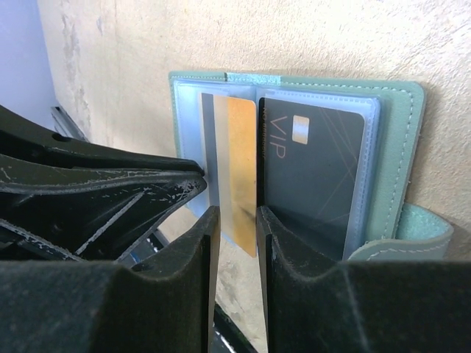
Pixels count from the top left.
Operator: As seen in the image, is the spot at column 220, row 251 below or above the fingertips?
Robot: below
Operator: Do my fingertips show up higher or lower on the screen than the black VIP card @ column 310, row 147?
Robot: lower
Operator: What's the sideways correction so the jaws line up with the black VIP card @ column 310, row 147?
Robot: 3 cm right
